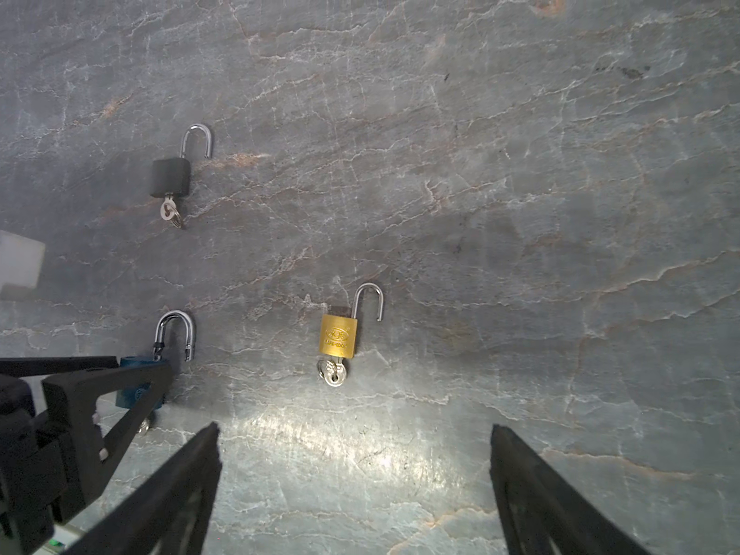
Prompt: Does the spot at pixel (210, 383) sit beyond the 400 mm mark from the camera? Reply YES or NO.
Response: NO.

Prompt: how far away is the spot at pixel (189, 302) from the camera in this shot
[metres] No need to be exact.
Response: 0.24 m.

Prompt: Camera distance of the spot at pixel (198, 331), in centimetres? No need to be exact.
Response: 24 cm.

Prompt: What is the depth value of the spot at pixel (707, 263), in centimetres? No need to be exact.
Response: 18 cm.

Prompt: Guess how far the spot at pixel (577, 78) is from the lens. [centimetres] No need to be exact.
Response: 20 cm.

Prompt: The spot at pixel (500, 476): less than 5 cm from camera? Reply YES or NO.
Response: NO.

